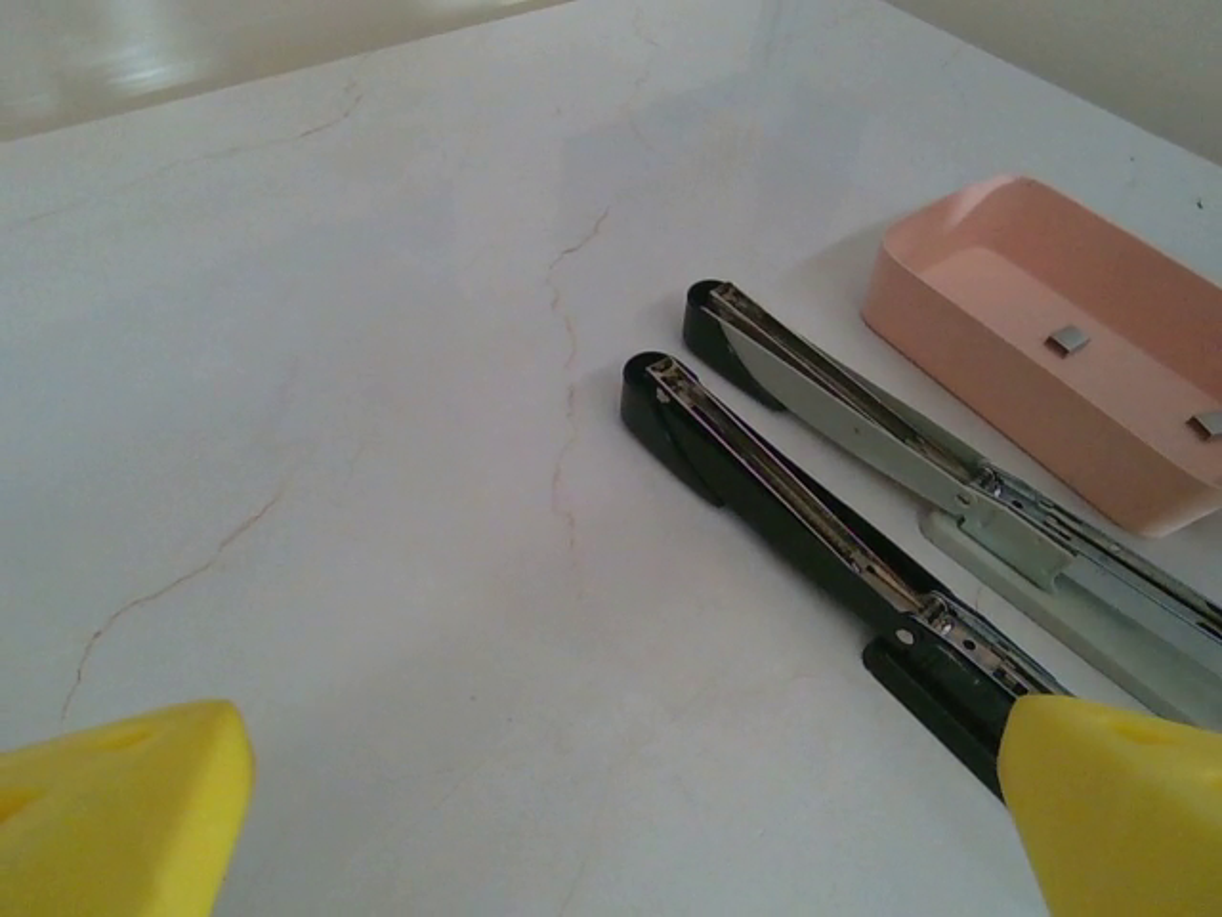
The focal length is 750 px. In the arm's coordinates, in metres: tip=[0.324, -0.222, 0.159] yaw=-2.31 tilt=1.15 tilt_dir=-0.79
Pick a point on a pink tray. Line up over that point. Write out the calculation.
Pink tray: at (993, 392)
Where the gripper would land: below the image
Error right in the image ≈ 0.178 m
Error up in the image ≈ 0.198 m
Image right, in the arm's axes = (cos(yaw), sin(yaw)) = (cos(-2.31), sin(-2.31)) = (-0.674, -0.739)
Image up, in the arm's axes = (-sin(yaw), cos(yaw)) = (0.739, -0.674)
Move = error right · image right + error up · image up = 0.178 · (-0.674, -0.739) + 0.198 · (0.739, -0.674) = (0.026, -0.265) m
Target = tip + move = (0.324, -0.222) + (0.026, -0.265) = (0.350, -0.487) m
Length of the move = √(0.026² + (-0.265)²) = 0.266 m
Already lined up (within 0.02 m)? 0.266 ≥ 0.02, so no
